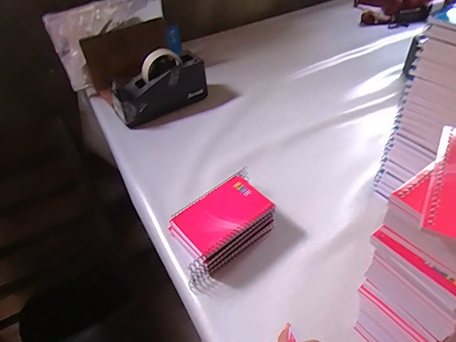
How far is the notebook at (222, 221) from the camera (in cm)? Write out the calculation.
Edges: (184, 242), (256, 189)
Real size ≈ 13.1 cm
Apparent size = sqrt((256 - 184)^2 + (242 - 189)^2) = 89 px
Focal length ≈ 350 px
Distance = focal length * real size / apparent size = 350 * 13.1 / 89 = 51.5 cm
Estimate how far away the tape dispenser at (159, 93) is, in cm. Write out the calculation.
Edges: (112, 103), (204, 64)
Real size ≈ 21.1 cm
Apparent size = sqrt((204 - 112)^2 + (103 - 64)^2) = 100 px
Distance = focal length * real size / apparent size = 350 * 21.1 / 100 = 73.9 cm
